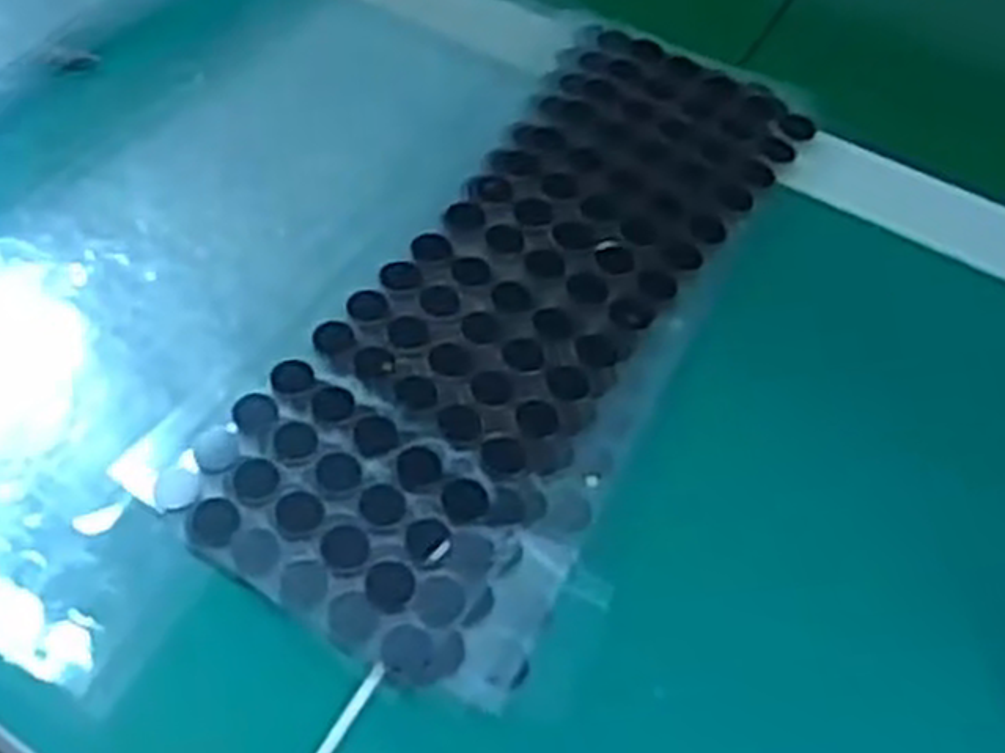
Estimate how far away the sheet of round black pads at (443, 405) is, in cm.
46.7
